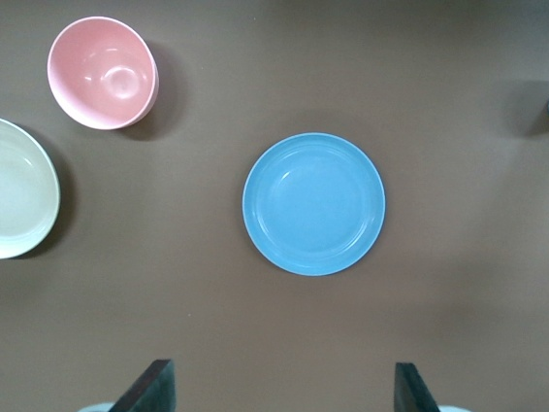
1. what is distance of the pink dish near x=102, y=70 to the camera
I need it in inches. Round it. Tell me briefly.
Roughly 20 inches from the viewpoint.
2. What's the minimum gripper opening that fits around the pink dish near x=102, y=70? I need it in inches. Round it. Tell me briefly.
About 5 inches, judging by the image.
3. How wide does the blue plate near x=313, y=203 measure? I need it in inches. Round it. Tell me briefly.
It's about 8 inches across.
